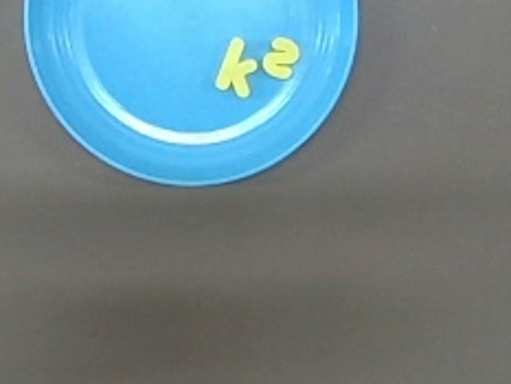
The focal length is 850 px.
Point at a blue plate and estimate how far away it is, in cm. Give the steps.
Pixel: (191, 12)
Edges: (25, 18), (356, 18)
Size in pixels = 356 − 25 = 331 px
Physical size ≈ 19.7 cm
Depth = focal length × physical size ÷ size in pixels = 850 × 19.7 ÷ 331 = 50.6 cm
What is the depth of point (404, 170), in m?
0.538
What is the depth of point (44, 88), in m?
0.507
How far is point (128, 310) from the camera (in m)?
0.548
